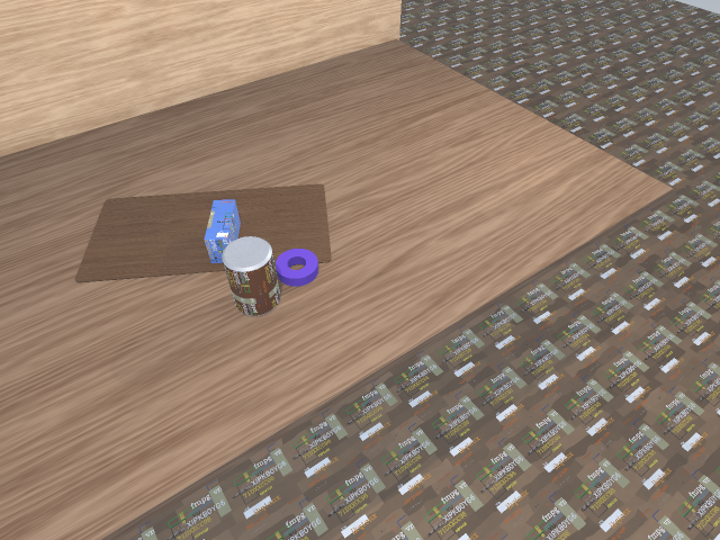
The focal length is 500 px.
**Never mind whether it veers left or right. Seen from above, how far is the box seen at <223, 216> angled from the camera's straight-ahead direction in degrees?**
3

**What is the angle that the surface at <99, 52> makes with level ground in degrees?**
90

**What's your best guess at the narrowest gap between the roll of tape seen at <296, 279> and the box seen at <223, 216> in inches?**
3

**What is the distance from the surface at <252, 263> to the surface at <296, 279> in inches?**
5

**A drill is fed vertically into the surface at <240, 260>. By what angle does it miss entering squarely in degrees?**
0

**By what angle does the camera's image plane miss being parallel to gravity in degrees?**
46

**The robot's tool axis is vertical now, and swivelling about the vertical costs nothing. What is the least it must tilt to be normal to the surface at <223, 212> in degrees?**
0

